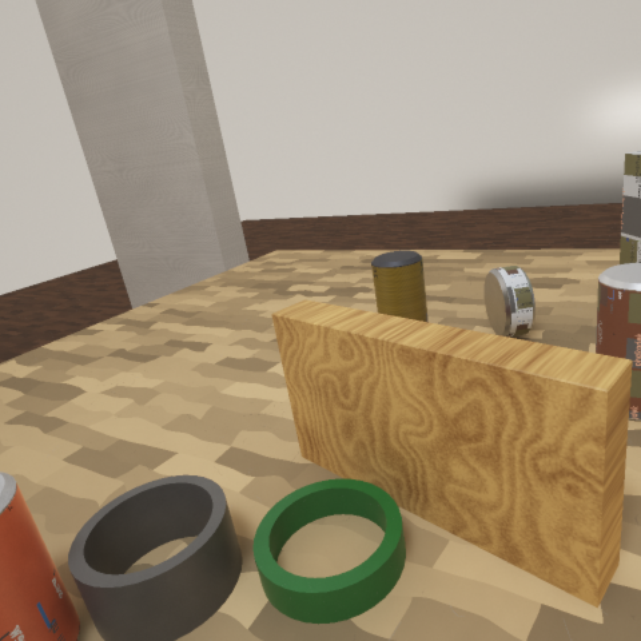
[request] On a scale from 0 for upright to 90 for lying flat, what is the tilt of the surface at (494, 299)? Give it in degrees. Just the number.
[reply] 0
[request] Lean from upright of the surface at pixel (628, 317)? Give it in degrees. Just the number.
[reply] 0
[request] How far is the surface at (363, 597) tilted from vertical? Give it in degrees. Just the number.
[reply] 0
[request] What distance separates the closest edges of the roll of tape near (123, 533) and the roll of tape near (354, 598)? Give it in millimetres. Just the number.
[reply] 13
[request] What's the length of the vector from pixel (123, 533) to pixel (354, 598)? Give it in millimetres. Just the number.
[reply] 167
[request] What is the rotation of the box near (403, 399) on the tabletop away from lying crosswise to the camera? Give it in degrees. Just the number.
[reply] 47
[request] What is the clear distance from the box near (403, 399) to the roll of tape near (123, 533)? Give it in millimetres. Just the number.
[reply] 91
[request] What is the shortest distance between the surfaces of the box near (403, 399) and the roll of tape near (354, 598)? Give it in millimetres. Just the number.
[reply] 12
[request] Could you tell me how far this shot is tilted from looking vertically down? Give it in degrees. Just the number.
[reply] 70
